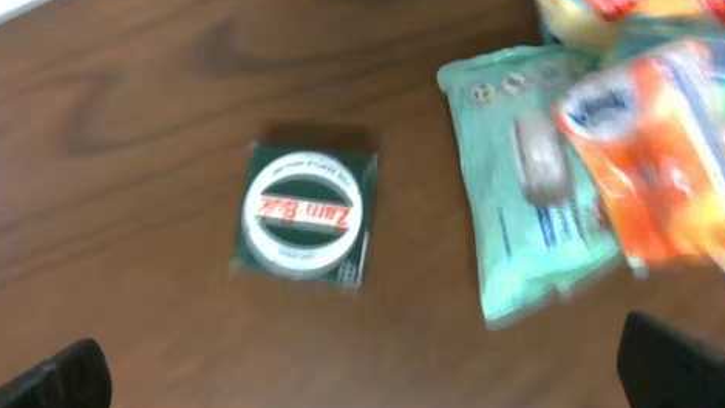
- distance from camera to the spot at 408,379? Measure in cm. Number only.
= 25.1
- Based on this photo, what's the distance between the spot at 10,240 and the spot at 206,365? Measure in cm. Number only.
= 13.5
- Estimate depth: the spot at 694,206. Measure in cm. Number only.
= 17.3
